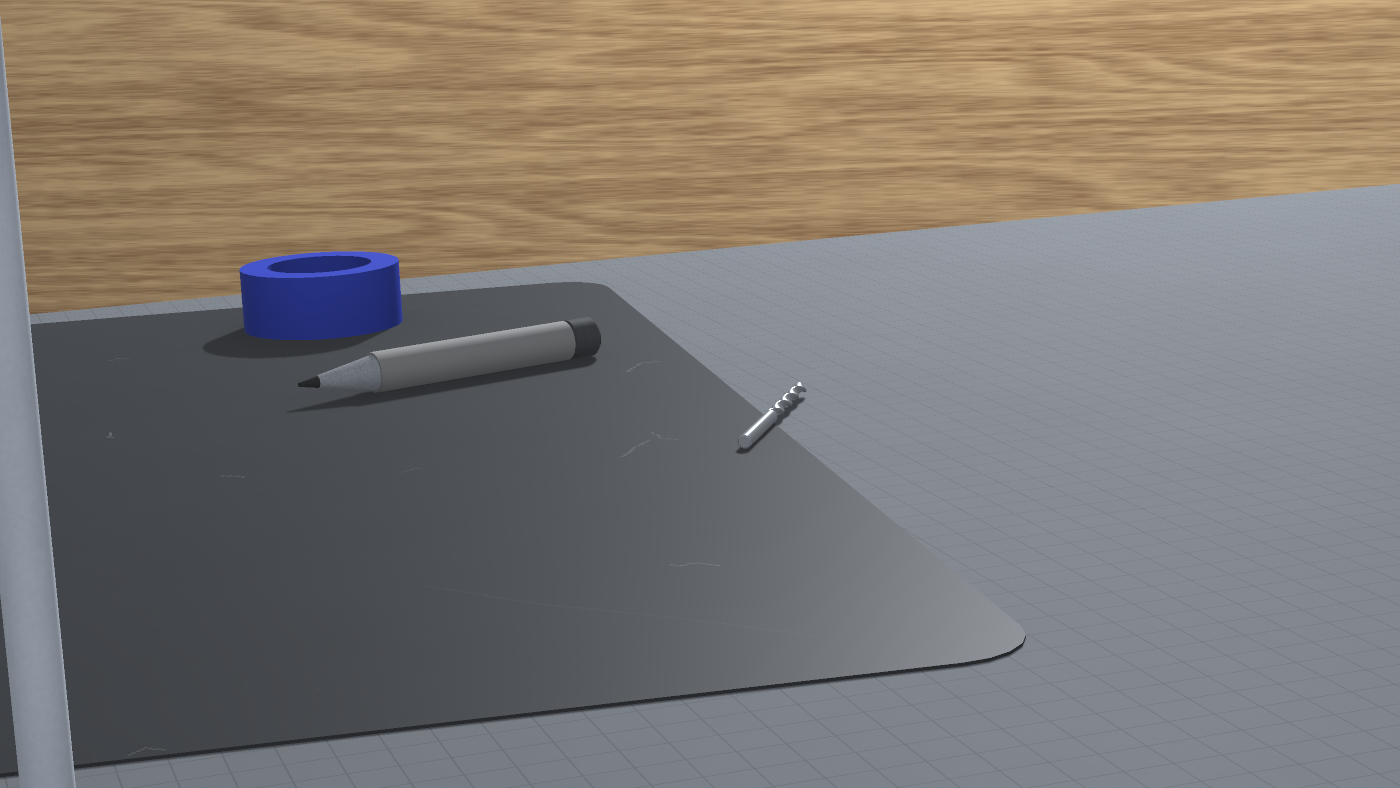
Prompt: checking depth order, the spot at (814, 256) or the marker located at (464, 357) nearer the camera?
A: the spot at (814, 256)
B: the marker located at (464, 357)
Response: B

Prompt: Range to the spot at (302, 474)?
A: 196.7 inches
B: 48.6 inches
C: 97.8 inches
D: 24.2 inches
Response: D

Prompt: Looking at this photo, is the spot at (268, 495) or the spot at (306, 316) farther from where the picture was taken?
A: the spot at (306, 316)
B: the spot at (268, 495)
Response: A

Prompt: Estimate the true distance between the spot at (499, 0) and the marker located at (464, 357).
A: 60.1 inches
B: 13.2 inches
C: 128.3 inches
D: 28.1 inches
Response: C

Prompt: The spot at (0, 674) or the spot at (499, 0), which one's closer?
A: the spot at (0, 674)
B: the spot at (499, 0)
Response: A

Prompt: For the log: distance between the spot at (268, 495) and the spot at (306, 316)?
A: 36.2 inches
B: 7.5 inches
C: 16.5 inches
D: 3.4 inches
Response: B

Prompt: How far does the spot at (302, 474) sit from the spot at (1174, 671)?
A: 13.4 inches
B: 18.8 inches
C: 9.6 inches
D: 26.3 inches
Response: C

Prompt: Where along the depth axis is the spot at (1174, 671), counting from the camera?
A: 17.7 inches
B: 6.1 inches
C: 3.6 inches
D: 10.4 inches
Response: A

